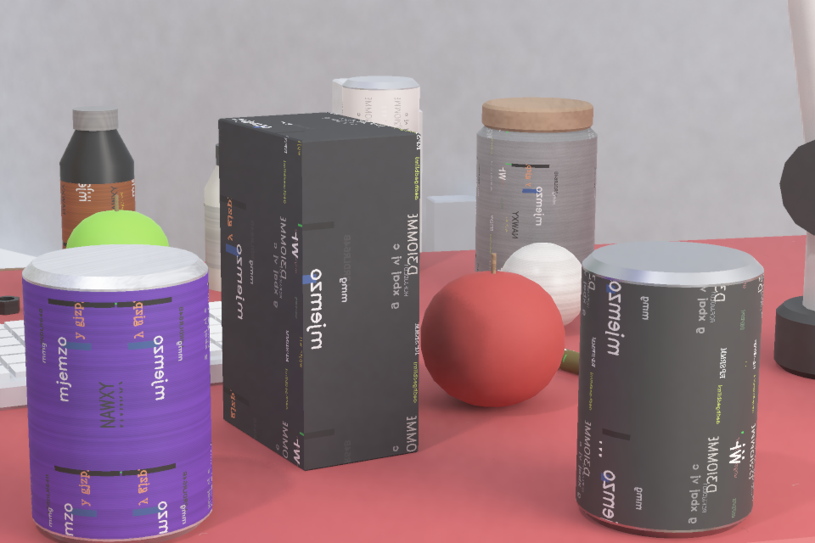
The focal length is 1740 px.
Between the box @ (320, 285) and the can @ (668, 387), what's the distance? I need it in millimeters. No need to be exact.
169
Which is farther away in this picture, the jar @ (535, 177) or the box @ (320, 285)?
jar
What's the range from the camera to the can @ (668, 387)? I need it in millimeters. No need to be exact.
687
what's the real distance the jar @ (535, 177) to the spot at (637, 465)
I need it in millimeters. No need to be exact.
412
Nearer to camera: the spot at (357, 394), or the spot at (637, 79)?
spot at (357, 394)
